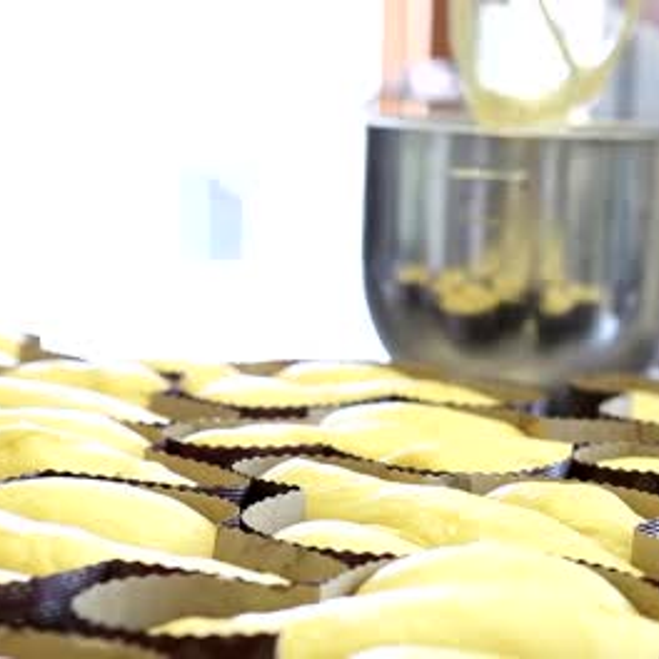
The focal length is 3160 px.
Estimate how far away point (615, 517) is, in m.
1.45
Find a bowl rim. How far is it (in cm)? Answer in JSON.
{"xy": [537, 133], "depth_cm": 198.8}
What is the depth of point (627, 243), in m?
2.02
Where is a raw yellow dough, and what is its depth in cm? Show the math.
Location: (405, 438)
Edge pixels: (185, 438), (570, 448)
Size in the image = sqrt((570 - 185)^2 + (448 - 438)^2) = 385 px
Real size: about 19.7 cm
Depth = focal length * real size / size in the image = 3160 * 19.7 / 385 = 161.7 cm
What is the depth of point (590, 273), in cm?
201.2
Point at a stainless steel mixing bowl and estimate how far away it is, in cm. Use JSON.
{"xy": [525, 245], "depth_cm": 200.0}
